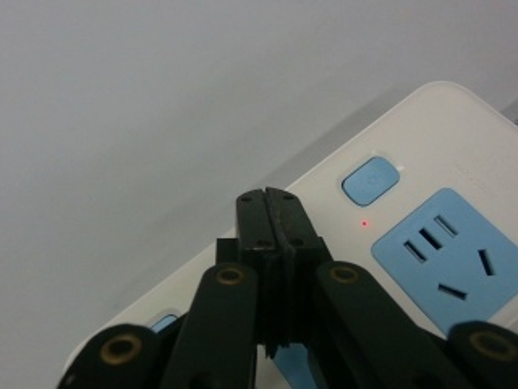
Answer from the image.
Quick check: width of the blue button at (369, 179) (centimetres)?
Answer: 1.1 centimetres
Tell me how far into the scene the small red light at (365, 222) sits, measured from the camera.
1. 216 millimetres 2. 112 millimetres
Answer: 2. 112 millimetres
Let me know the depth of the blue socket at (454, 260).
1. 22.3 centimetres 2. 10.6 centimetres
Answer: 2. 10.6 centimetres
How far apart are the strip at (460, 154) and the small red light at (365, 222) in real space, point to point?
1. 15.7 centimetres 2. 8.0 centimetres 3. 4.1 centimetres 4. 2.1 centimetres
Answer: 3. 4.1 centimetres
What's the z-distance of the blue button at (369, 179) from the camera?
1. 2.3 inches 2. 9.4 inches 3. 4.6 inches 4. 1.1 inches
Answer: 3. 4.6 inches
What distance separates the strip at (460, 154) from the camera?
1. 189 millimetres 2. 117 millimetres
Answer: 2. 117 millimetres
